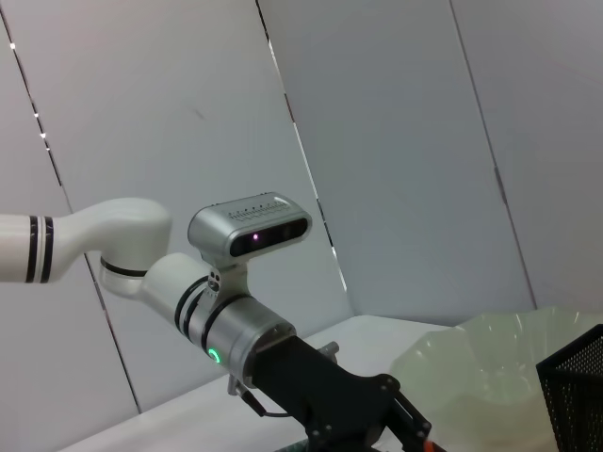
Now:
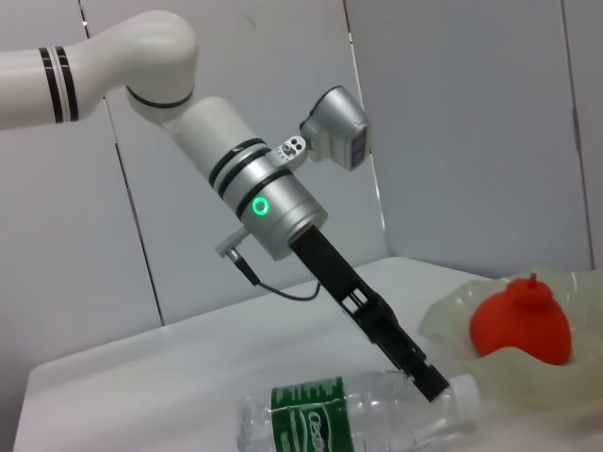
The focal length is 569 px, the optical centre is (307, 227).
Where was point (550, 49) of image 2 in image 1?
[467, 118]
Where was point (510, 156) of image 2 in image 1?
[448, 213]
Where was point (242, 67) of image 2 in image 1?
[195, 155]
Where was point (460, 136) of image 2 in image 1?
[402, 198]
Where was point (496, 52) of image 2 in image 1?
[421, 123]
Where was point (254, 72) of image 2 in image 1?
[207, 159]
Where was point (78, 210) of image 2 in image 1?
[47, 309]
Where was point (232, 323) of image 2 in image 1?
[209, 402]
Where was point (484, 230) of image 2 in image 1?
[436, 281]
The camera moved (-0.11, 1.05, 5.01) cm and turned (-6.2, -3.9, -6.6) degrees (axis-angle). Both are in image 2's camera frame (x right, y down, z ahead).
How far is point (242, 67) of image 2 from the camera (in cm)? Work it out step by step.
In image 1: (195, 155)
Lens distortion: small
With the camera's turn undone = (195, 155) rotated by (6.2, 3.9, 6.6) degrees = (245, 82)
Disparity in y = 82 - 67 = 15 px
Pixels from centre = 82 - 227 = -145 px
Depth = (focal length × move down - pixels from centre × move ahead) / disparity = (569 × 1.05 - (-145) × 5.01) / 15 = (597.45 - (-726.45)) / 15 = 1323.9 / 15 = 88.3 cm
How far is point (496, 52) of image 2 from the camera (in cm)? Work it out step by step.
In image 1: (421, 123)
Lens distortion: small
With the camera's turn undone = (421, 123) rotated by (6.2, 3.9, 6.6) degrees = (481, 72)
Disparity in y = 72 - 52 = 20 px
Pixels from centre = 72 - 227 = -155 px
Depth = (focal length × move down - pixels from centre × move ahead) / disparity = (569 × 1.05 - (-155) × 5.01) / 20 = (597.45 - (-776.55)) / 20 = 1374 / 20 = 68.7 cm
